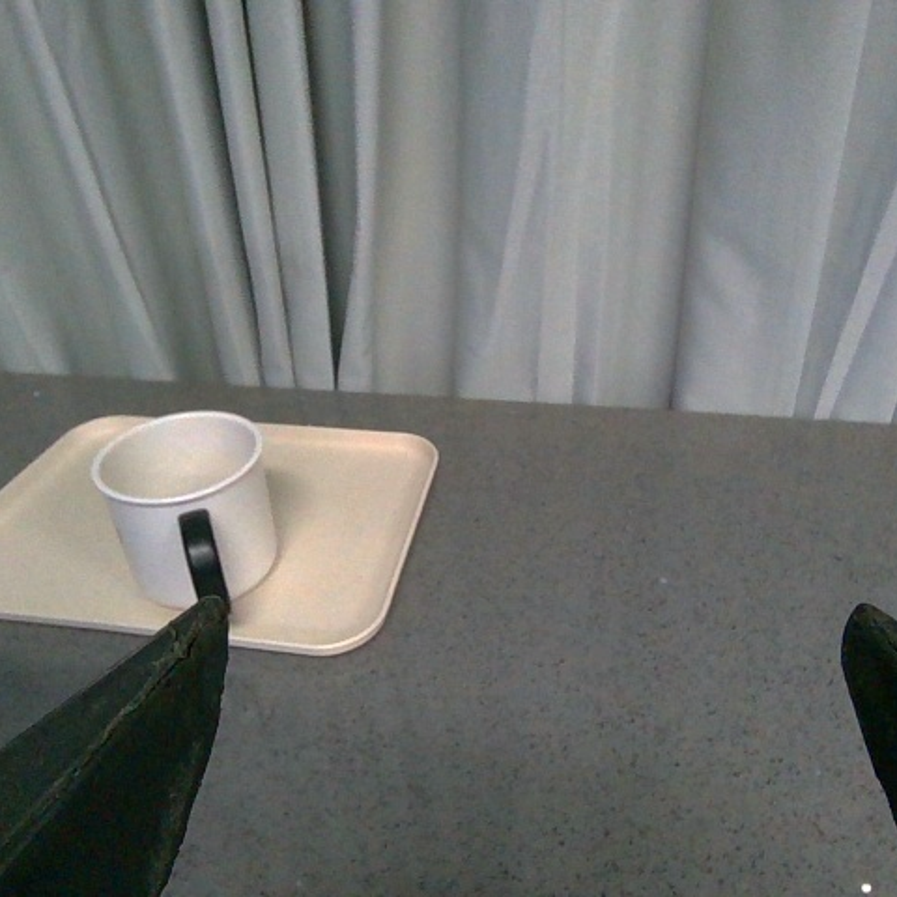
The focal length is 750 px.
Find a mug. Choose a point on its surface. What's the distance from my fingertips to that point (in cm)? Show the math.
Where the fingertips would meet: at (533, 624), depth ≈ 10.0 cm
Mug: at (189, 466), depth ≈ 47.2 cm
Forward = object depth − fingertip depth = 47.2 − 10.0 = 37.2 cm
Right of the fingertips ≈ -18.9 cm
Down from the fingertips ≈ -1.7 cm
Straight-line distance = √(forward² + right² + down²) = √(37.2² + (-18.9)² + (-1.7)²) = 41.8 cm
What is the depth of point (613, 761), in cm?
35.8
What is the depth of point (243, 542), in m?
0.437
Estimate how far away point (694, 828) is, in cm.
32.9
